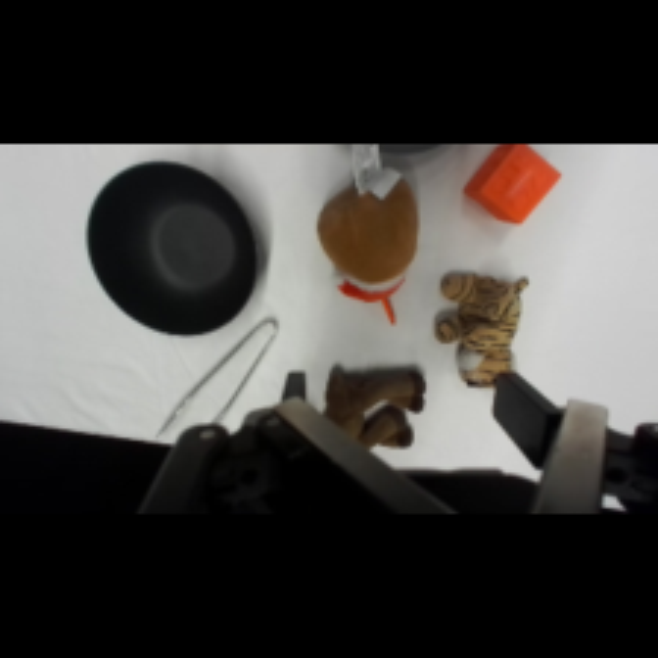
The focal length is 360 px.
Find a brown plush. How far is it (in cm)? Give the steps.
Pixel: (351, 395)
Edges: (327, 409), (421, 409)
Size in pixels = 421 - 327 = 94 px
Actual size ~ 12.1 cm
Distance from the camera = focal length * actual size / size in pixels = 360 * 12.1 / 94 = 46.3 cm
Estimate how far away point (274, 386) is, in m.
0.481
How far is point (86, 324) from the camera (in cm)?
46.1
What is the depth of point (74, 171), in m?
0.396
